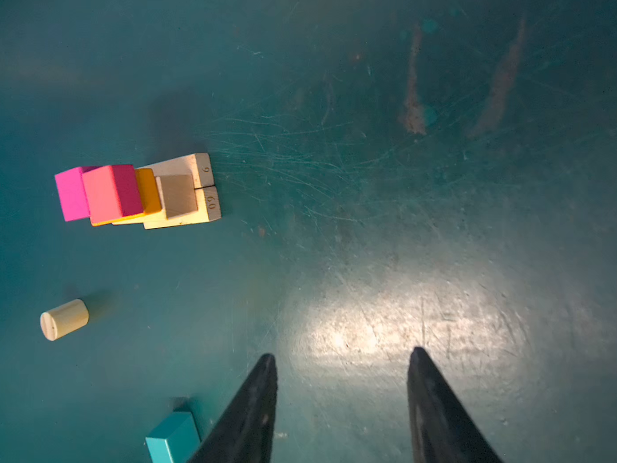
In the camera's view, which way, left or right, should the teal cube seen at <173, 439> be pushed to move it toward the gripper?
right
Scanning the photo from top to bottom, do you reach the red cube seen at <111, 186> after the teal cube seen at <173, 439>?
no
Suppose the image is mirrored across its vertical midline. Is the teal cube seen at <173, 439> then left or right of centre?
right
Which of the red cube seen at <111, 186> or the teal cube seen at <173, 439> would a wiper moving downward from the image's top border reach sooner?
the red cube
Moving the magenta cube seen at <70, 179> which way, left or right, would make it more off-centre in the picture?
left
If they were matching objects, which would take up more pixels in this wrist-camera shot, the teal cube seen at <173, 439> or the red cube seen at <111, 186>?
the red cube
